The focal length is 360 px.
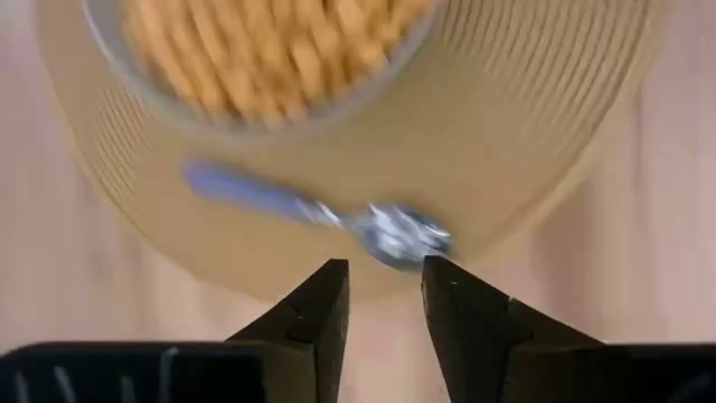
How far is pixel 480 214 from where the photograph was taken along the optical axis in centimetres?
19.3

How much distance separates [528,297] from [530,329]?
0.148 meters

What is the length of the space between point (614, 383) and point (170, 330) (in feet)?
0.881

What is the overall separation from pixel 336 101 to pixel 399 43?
0.108 ft

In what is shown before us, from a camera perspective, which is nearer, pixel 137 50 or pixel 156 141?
pixel 137 50

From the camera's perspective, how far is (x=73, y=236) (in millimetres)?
258

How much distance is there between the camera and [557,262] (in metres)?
0.188

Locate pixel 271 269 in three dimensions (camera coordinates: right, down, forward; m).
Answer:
(-0.051, 0.040, 0.224)

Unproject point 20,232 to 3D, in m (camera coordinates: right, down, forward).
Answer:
(-0.248, 0.021, 0.268)

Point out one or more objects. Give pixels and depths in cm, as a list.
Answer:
- metal spoon (331, 215): 21.1 cm

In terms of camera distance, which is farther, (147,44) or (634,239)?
(634,239)

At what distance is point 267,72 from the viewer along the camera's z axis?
0.147 metres

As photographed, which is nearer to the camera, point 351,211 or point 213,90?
point 213,90

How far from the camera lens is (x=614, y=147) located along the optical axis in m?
0.176

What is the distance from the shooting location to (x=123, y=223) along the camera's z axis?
247mm

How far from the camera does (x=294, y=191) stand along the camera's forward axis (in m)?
0.214

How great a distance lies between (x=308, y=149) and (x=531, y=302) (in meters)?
0.149

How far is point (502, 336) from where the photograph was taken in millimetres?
63
